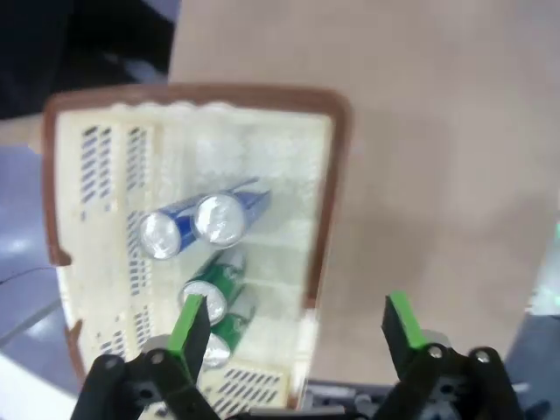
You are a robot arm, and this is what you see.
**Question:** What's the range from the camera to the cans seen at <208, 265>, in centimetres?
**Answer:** Roughly 35.4 centimeters from the viewpoint.

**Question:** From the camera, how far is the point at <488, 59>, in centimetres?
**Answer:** Depth: 31.9 centimeters.

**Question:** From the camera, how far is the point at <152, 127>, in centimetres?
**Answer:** Estimated at 39.1 centimeters.

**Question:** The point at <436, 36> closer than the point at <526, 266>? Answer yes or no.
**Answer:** Yes

